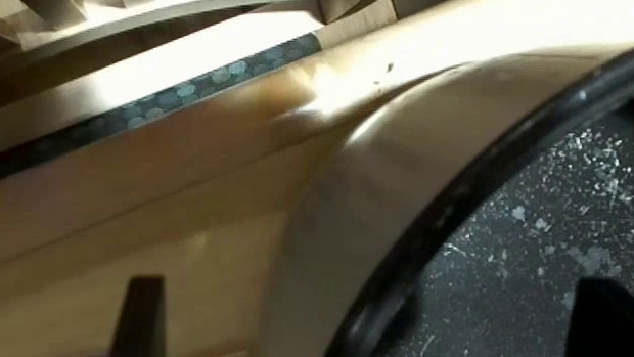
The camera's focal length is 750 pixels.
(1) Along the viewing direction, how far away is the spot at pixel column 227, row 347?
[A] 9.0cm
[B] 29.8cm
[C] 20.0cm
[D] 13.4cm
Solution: B
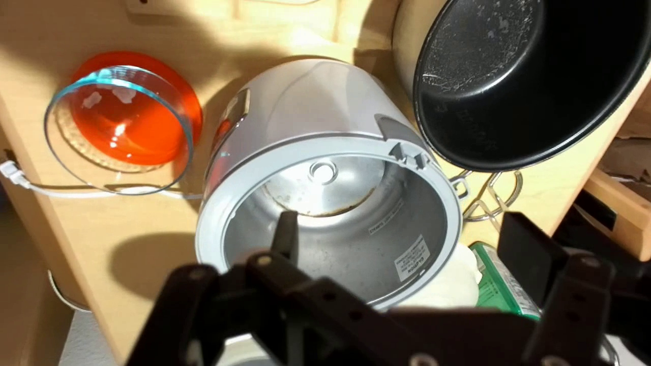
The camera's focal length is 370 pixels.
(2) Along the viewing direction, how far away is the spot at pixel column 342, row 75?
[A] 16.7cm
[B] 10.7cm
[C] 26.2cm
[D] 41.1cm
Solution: D
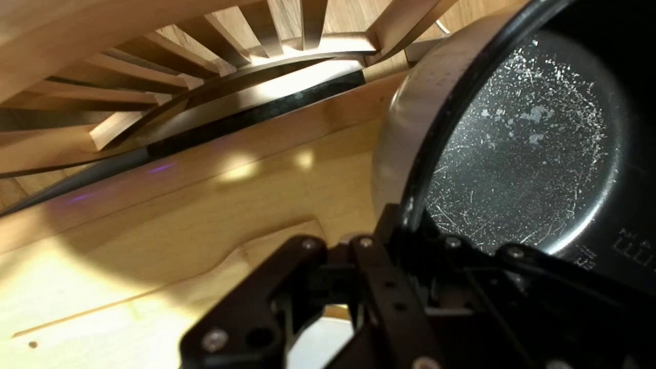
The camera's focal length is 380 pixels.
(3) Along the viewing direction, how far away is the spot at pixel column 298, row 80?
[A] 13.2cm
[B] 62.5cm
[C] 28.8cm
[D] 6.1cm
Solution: B
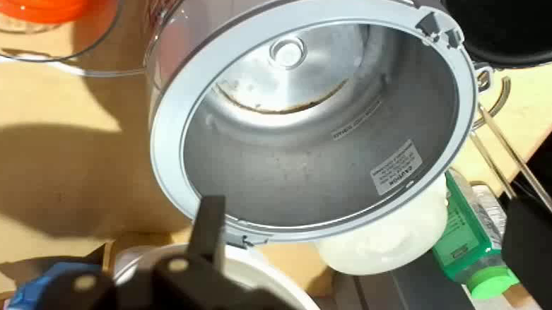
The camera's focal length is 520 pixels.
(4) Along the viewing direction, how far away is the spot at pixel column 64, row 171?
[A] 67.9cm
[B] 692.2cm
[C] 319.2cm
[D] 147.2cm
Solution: A
